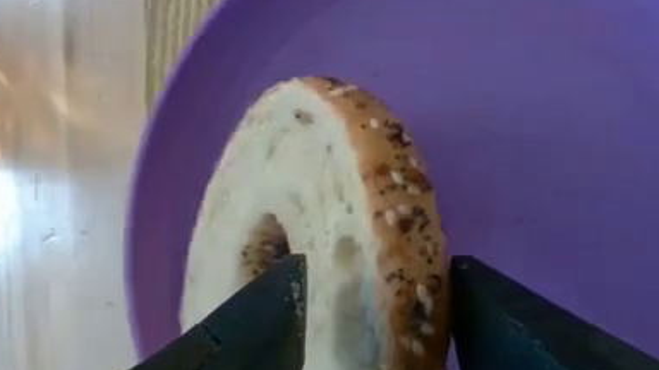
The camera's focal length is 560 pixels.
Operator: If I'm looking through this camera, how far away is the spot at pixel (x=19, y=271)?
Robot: Looks like 9.2in.
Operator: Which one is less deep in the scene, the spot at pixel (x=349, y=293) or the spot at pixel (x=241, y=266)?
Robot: It looks like the spot at pixel (x=349, y=293) is nearer.
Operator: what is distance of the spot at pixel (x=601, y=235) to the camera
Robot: The spot at pixel (x=601, y=235) sits about 5.6in away.
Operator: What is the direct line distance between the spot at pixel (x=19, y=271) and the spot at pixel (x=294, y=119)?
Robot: Just about 6.9in.
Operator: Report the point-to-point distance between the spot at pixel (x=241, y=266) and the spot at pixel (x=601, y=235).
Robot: ~3.6in
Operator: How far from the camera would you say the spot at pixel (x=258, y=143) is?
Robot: Somewhere near 5.2in.
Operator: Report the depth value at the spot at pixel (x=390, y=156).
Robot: Around 4.0in.
